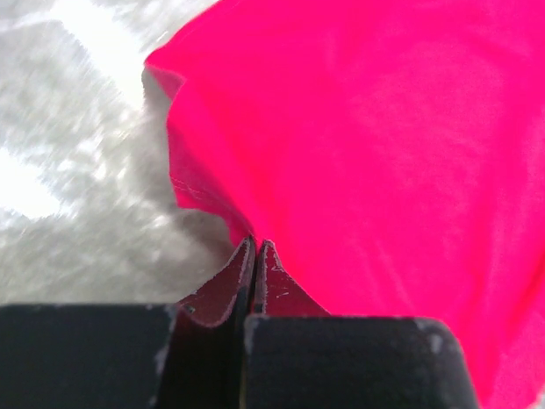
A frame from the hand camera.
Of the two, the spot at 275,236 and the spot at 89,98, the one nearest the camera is the spot at 89,98.
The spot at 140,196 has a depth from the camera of 22.3 cm.
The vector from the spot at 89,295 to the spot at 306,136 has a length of 18.5 cm.
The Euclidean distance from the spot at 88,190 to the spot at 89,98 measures 5.5 cm.
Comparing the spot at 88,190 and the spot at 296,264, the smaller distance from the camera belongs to the spot at 88,190.
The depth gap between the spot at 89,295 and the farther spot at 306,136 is 4.2 cm.
